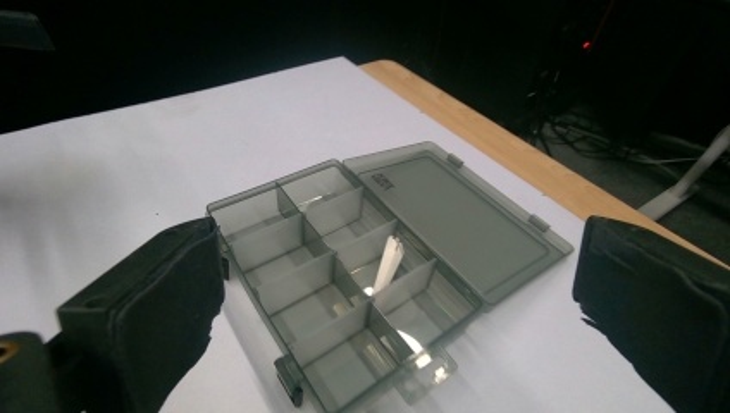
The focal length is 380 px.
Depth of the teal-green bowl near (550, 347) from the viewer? I don't see any teal-green bowl in this image.
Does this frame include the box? yes
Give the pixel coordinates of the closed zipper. I can't answer that: there isn't a closed zipper in the photo.
